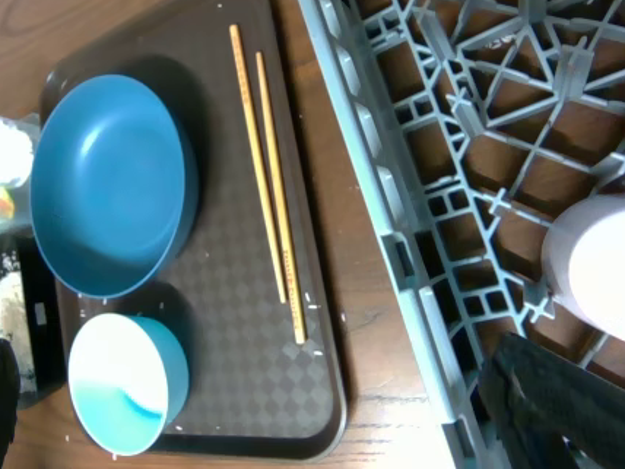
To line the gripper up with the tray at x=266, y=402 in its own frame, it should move 1.7 centimetres to the right and 23.4 centimetres down.
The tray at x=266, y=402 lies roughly 31.5 centimetres from the fingertips.
